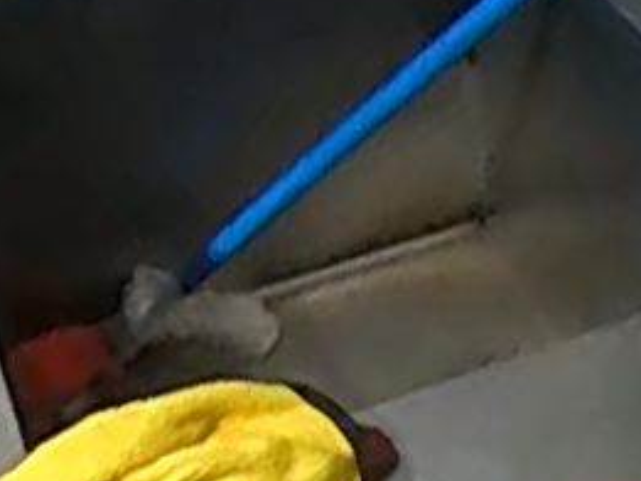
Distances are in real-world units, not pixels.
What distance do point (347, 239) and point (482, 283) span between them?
0.471ft

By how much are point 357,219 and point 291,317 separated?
0.103 meters

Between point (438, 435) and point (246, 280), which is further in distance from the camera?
point (246, 280)

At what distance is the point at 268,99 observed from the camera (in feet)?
4.170

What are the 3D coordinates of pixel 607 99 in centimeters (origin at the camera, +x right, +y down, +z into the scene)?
(23.1, -11.4, 122.0)

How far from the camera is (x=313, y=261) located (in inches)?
50.29

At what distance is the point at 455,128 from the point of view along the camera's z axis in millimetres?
1256

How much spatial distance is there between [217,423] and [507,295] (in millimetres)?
714

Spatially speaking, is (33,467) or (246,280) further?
(246,280)

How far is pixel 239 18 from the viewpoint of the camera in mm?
1177

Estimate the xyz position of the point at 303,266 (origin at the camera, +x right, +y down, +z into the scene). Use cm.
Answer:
(-1.4, 2.2, 127.7)

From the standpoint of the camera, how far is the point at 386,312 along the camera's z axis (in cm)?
133.0

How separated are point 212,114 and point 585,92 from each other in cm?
29.9

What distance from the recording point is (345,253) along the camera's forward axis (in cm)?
128.9

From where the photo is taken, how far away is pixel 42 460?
66.3 cm

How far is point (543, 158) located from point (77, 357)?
41.9 centimetres

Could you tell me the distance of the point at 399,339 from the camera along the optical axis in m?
1.345

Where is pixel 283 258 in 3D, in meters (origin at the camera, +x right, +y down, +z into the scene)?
(-0.030, 0.015, 1.264)

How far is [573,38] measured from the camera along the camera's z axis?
1.161m
